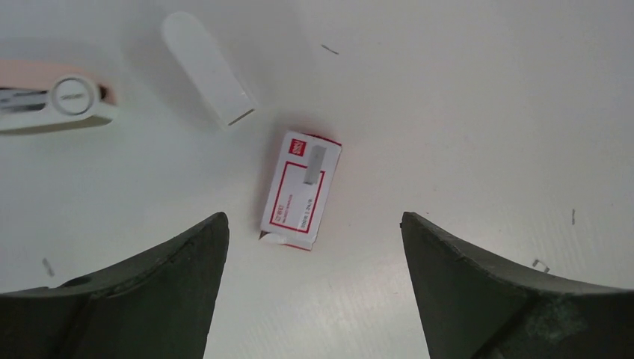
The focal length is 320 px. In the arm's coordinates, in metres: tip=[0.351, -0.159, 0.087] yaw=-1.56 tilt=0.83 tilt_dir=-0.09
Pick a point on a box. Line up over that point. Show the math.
Box: pixel (309, 153)
Where the gripper would land: (304, 202)
Offset right in the picture ≈ 0.003 m
Offset up in the picture ≈ 0.032 m
Picture right, in the arm's axes = (cos(yaw), sin(yaw)) = (cos(-1.56), sin(-1.56)) = (0.011, -1.000)
Picture up, in the arm's axes = (-sin(yaw), cos(yaw)) = (1.000, 0.011)
Move = offset right × picture right + offset up × picture up = 0.003 × (0.011, -1.000) + 0.032 × (1.000, 0.011) = (0.032, -0.003) m
Goal = tip + move = (0.351, -0.159) + (0.032, -0.003) = (0.383, -0.162) m
Distance to move = √(0.032² + (-0.003)²) = 0.032 m
Lined up already (within 0.02 m)? 0.032 ≥ 0.02, so no
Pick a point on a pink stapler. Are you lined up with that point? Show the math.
Pink stapler: pixel (54, 95)
Where the gripper would land: (304, 202)
Offset right in the picture ≈ -0.141 m
Offset up in the picture ≈ 0.065 m
Picture right, in the arm's axes = (cos(yaw), sin(yaw)) = (cos(-1.56), sin(-1.56)) = (0.011, -1.000)
Picture up, in the arm's axes = (-sin(yaw), cos(yaw)) = (1.000, 0.011)
Move = offset right × picture right + offset up × picture up = -0.141 × (0.011, -1.000) + 0.065 × (1.000, 0.011) = (0.063, 0.142) m
Goal = tip + move = (0.351, -0.159) + (0.063, 0.142) = (0.414, -0.017) m
Distance to move = √(0.063² + 0.142²) = 0.155 m
Lined up (within 0.02 m)? 0.155 ≥ 0.02, so no
